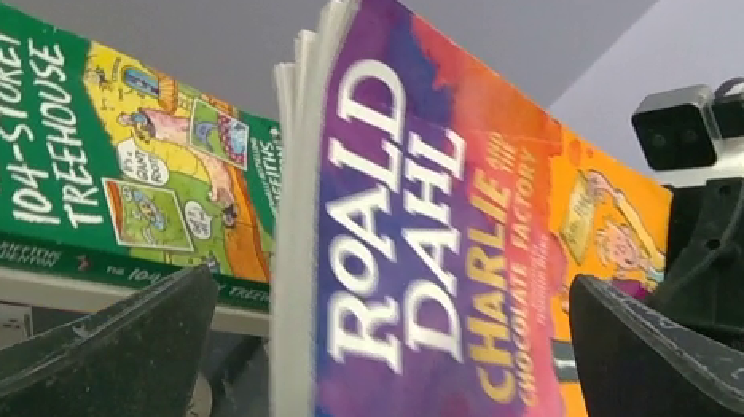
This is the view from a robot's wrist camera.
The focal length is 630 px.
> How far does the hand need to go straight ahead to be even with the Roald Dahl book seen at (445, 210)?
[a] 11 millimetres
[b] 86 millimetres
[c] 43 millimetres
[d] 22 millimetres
c
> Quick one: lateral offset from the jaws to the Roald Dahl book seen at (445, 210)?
15 millimetres to the right
